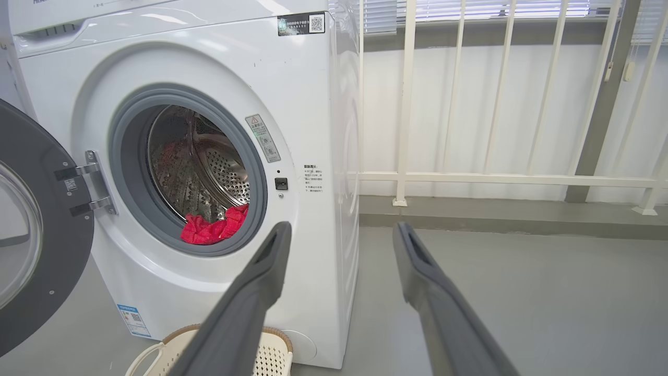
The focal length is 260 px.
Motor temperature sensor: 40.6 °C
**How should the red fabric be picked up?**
Pinch a loose fold of it between the fingers and pull it out gently so it doesn't snag.

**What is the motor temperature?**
40.6 °C

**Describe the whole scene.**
A white front-loading washer stands on a grey floor with its round door swung open to the left. A light-coloured basket sits on the floor in front of it, partly hidden by the gripper. White railings run along a pale wall on the right.

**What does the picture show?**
A gripper's two dark fingers reach toward an open white front-loading washing machine with red fabric at its opening.

**As seen in the photo, which lies farther from the camera: the drum at [208, 167] or the point at [211, 230]?**
The drum

